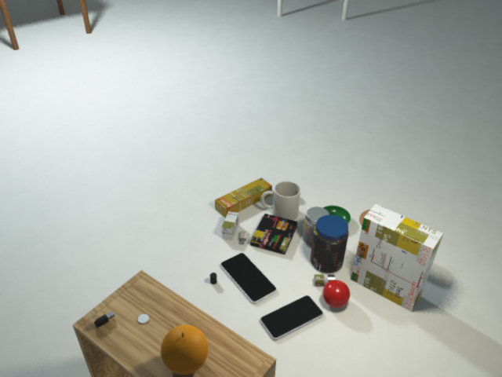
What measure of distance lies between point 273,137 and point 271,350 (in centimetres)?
88.7

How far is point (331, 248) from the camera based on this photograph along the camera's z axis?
116.1cm

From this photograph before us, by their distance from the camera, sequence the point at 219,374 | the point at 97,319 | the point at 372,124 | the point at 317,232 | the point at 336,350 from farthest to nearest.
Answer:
1. the point at 372,124
2. the point at 317,232
3. the point at 336,350
4. the point at 97,319
5. the point at 219,374

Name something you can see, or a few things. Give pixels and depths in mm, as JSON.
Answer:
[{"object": "box", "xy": [242, 197], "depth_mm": 1400}]

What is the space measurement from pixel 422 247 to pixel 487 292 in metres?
0.307

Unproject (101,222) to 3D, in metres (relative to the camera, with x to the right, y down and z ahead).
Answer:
(-0.431, 0.098, 1.362)

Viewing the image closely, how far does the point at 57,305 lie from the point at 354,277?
0.729 metres

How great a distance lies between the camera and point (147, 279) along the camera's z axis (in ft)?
2.879

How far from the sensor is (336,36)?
8.368 ft

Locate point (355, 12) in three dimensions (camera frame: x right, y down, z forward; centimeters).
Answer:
(63.5, -106.3, 286.5)

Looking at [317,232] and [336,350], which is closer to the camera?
[336,350]

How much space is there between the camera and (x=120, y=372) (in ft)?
3.113

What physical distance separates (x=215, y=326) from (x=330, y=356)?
0.356 meters

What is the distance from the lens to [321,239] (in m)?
1.157

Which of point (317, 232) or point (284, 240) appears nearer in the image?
point (317, 232)

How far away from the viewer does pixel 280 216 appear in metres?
1.365

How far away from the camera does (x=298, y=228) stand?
1.354m

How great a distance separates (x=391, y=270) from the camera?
1102 millimetres
